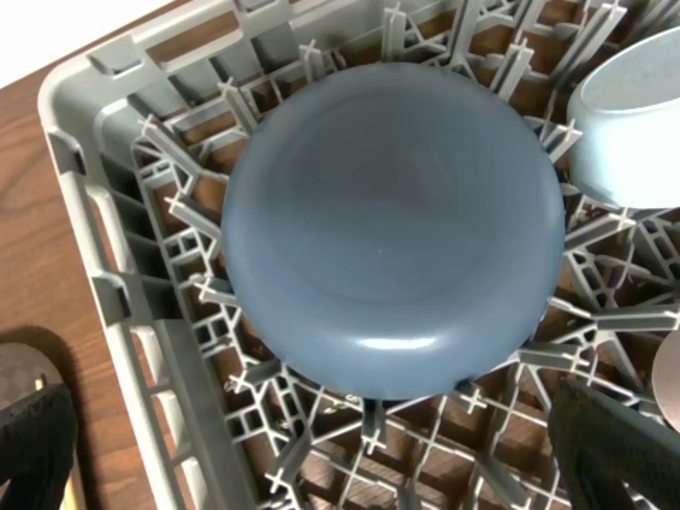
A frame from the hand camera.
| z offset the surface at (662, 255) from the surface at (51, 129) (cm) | 4.5 |
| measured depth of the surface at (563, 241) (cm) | 24.0 |
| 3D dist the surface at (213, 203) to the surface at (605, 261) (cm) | 27.7 |
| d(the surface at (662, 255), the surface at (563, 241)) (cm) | 11.9 |
